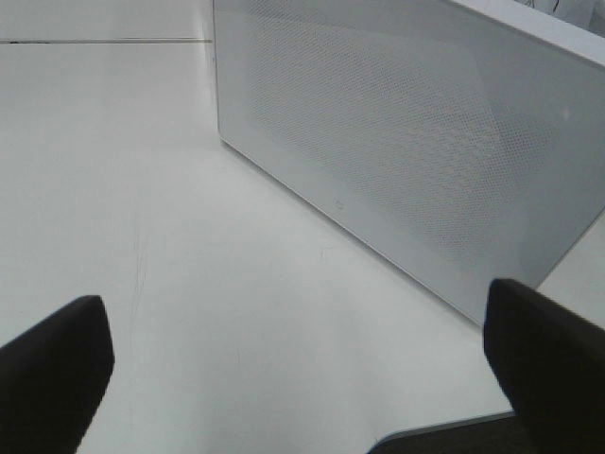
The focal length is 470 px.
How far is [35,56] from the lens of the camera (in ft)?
2.102

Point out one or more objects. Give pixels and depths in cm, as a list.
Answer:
- door [406,142]: 35.3 cm

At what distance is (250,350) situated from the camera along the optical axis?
1.258 ft

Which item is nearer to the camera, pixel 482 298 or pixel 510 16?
pixel 510 16

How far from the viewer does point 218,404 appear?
1.161ft

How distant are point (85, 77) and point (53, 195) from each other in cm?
21.3

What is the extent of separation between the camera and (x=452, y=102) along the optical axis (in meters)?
0.308

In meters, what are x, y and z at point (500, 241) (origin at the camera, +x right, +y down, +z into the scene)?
(0.146, 0.026, 0.342)

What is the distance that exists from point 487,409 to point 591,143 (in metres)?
0.222

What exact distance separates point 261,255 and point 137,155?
19.6cm

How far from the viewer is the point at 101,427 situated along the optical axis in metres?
0.336

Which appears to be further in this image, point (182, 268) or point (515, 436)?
point (182, 268)

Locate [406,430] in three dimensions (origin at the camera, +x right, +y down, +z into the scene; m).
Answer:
(0.079, 0.168, 0.353)

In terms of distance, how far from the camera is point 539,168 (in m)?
0.291

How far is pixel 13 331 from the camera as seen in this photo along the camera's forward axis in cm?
37.9

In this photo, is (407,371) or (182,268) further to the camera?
(182,268)

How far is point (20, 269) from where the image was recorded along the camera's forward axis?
41.8 centimetres

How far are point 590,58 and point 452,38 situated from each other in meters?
0.077
